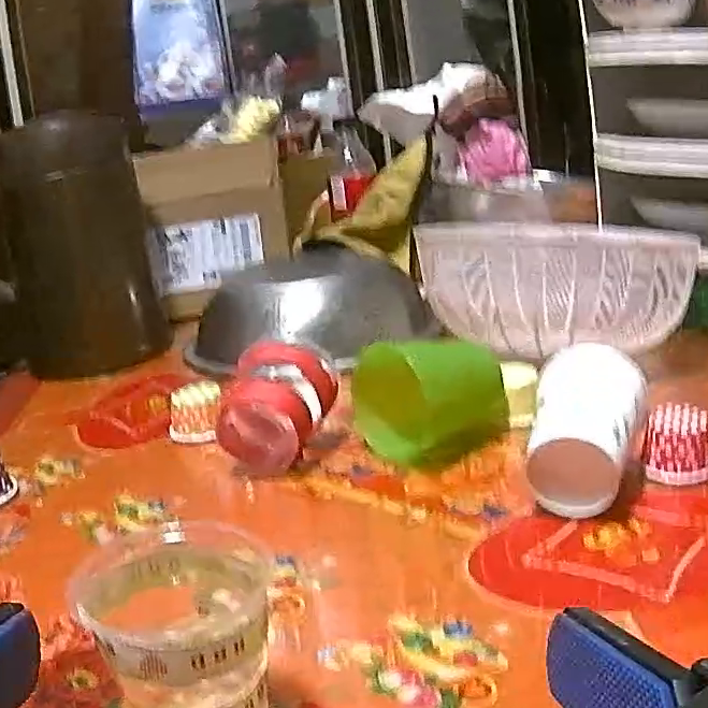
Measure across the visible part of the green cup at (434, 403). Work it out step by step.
Real size: about 9.9 cm
Edges: (354, 407), (506, 401)
Size in pixels = sqrt((506 - 354)^2 + (407 - 401)^2) = 152 px
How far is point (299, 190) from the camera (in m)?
0.911
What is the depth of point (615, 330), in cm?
55.4
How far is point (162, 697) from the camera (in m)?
0.259
